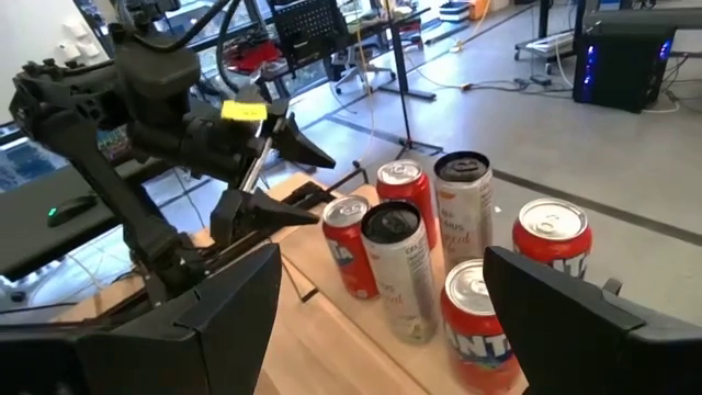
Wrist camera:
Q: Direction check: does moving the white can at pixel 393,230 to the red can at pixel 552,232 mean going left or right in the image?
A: right
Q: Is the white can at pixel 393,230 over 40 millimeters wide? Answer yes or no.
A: yes
